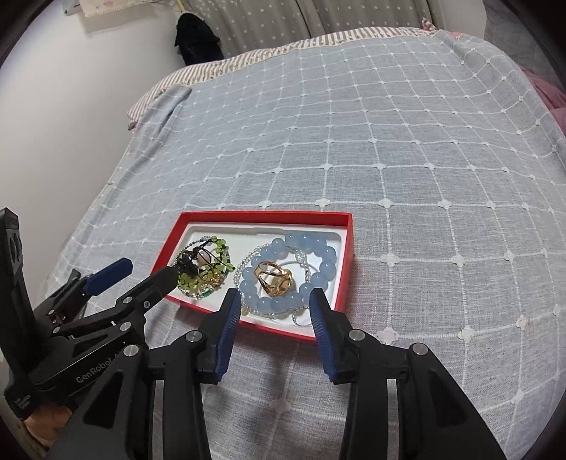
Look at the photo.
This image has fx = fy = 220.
Question: Tell me the distance from the camera to the point at (433,164).
Answer: 19.0 cm.

Question: The point at (148,229) vs the point at (391,210): is the first one farther from the camera? Write 1 for yes and 0 for no.
Answer: 1

Question: What's the range from the camera to the point at (242,227)?
Answer: 17.2 cm.

Question: Depth reading at the point at (159,248)?
Answer: 26.2 cm.

Question: depth of the point at (338,298)
Answer: 10.9 cm.

Question: What distance is the point at (157,227) from the camera at?
Answer: 29.2 cm.

